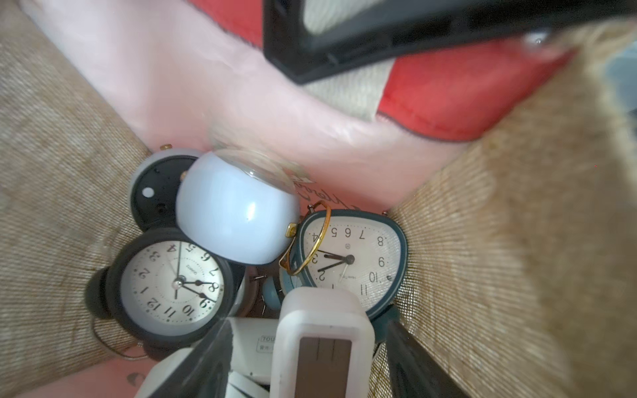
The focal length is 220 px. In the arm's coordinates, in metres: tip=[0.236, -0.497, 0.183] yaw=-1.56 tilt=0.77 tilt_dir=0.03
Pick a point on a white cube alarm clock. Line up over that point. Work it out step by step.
White cube alarm clock: pixel (320, 341)
Where the gripper would land: (315, 318)
Gap right in the picture ≈ 0.003 m
Gap up in the picture ≈ -0.011 m
Picture right, in the arm's axes = (cos(yaw), sin(yaw)) = (cos(-1.56), sin(-1.56)) = (0.011, -1.000)
Picture up, in the arm's axes = (-sin(yaw), cos(yaw)) = (1.000, 0.011)
Move = gap right × picture right + gap up × picture up = 0.003 × (0.011, -1.000) + (-0.011) × (1.000, 0.011) = (-0.011, -0.003) m
Target = tip + move = (0.236, -0.497) + (-0.011, -0.003) = (0.225, -0.500) m
Distance to move = √((-0.011)² + (-0.003)²) = 0.011 m
Lined up to begin with (within 0.02 m)? 0.011 < 0.02, so yes
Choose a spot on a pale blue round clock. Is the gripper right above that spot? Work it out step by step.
Pale blue round clock: pixel (234, 210)
Where the gripper would land: (315, 318)
Gap right in the picture ≈ -0.050 m
Gap up in the picture ≈ 0.057 m
Picture right, in the arm's axes = (cos(yaw), sin(yaw)) = (cos(-1.56), sin(-1.56)) = (0.011, -1.000)
Picture up, in the arm's axes = (-sin(yaw), cos(yaw)) = (1.000, 0.011)
Move = gap right × picture right + gap up × picture up = -0.050 × (0.011, -1.000) + 0.057 × (1.000, 0.011) = (0.056, 0.051) m
Target = tip + move = (0.236, -0.497) + (0.056, 0.051) = (0.292, -0.446) m
Distance to move = √(0.056² + 0.051²) = 0.076 m
Lined up (within 0.02 m)? 0.076 ≥ 0.02, so no
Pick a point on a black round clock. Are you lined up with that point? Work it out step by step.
Black round clock: pixel (172, 286)
Where the gripper would land: (315, 318)
Gap right in the picture ≈ -0.104 m
Gap up in the picture ≈ 0.014 m
Picture right, in the arm's axes = (cos(yaw), sin(yaw)) = (cos(-1.56), sin(-1.56)) = (0.011, -1.000)
Picture up, in the arm's axes = (-sin(yaw), cos(yaw)) = (1.000, 0.011)
Move = gap right × picture right + gap up × picture up = -0.104 × (0.011, -1.000) + 0.014 × (1.000, 0.011) = (0.013, 0.104) m
Target = tip + move = (0.236, -0.497) + (0.013, 0.104) = (0.249, -0.393) m
Distance to move = √(0.013² + 0.104²) = 0.105 m
Lined up (within 0.02 m)? 0.105 ≥ 0.02, so no
